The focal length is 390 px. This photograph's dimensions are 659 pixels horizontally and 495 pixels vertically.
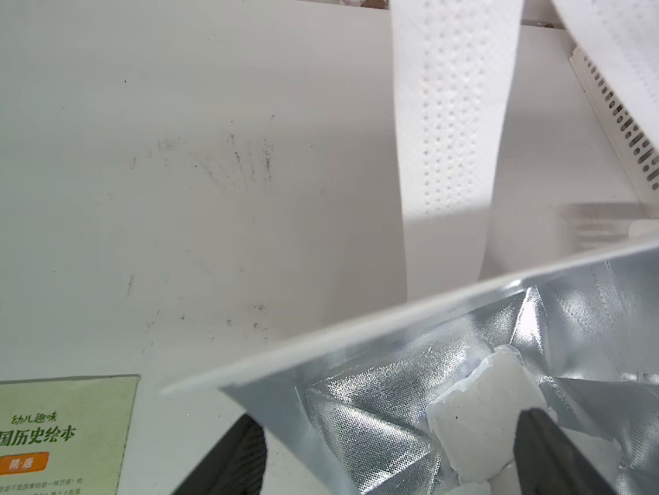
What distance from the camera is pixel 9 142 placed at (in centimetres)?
41.8

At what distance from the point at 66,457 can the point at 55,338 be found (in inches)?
3.25

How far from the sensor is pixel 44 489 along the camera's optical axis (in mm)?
314

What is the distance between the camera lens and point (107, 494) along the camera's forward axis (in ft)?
1.030

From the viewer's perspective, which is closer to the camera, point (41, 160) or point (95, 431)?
point (95, 431)

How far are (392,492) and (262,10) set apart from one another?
0.529m

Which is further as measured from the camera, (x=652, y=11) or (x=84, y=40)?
(x=84, y=40)

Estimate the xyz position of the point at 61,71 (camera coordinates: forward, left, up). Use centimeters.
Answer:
(45.5, 27.8, 17.8)

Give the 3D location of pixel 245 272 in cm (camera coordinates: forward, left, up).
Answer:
(37.9, 7.2, -1.9)

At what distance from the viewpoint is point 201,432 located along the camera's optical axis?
13.01 inches

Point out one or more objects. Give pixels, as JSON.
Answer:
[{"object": "whitish ice pack", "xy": [481, 428]}]

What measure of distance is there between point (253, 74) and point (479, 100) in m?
0.438

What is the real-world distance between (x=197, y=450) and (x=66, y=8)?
1.580 feet

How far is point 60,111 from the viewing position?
435 mm

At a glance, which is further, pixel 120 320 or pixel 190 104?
pixel 190 104

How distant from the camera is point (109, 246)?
0.382m

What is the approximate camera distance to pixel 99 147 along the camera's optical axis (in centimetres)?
42.1

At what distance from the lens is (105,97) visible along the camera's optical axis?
446 mm
